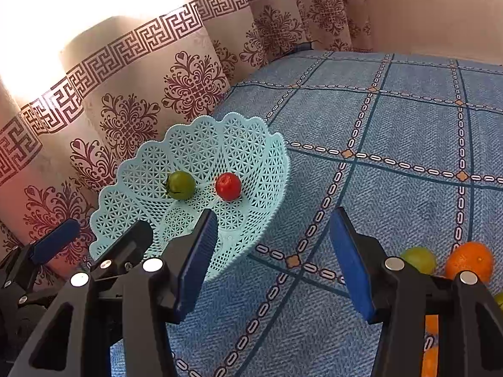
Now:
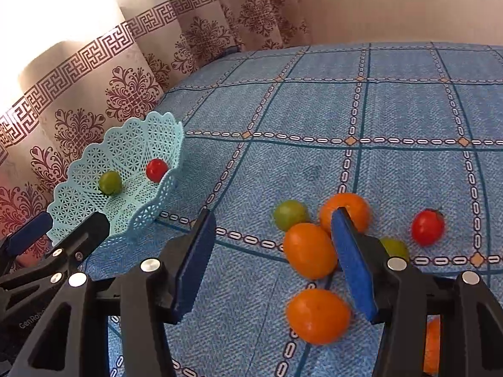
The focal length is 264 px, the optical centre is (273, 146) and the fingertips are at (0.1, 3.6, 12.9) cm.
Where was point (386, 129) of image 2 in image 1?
[494, 166]
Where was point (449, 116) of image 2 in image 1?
out of view
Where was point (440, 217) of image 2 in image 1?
out of view
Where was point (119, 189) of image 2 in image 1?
[185, 201]
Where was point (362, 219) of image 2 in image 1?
[489, 272]
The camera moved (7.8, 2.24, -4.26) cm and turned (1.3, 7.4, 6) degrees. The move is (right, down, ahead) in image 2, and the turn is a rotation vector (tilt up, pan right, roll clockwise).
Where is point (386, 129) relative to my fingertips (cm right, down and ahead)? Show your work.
In image 1: (494, 166)
Lens distortion: too large to triangulate
Depth ≈ 27.0 cm
Right of the camera ≈ 12.3 cm
Down from the camera ≈ -2.0 cm
From the fingertips = (right, down, depth) - fingertips = (12.3, -2.0, 27.0) - (0.1, 3.6, 12.9) = (12.2, -5.6, 14.1) cm
Between the fingers? no
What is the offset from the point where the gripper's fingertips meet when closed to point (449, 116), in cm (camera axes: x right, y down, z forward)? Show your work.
In image 1: out of view, so can't triangulate
Depth ≈ 25.3 cm
Right of the camera ≈ 20.2 cm
Down from the camera ≈ -3.5 cm
From the fingertips = (right, down, depth) - fingertips = (20.2, -3.5, 25.3) - (0.1, 3.6, 12.9) = (20.1, -7.1, 12.4) cm
Between the fingers? no
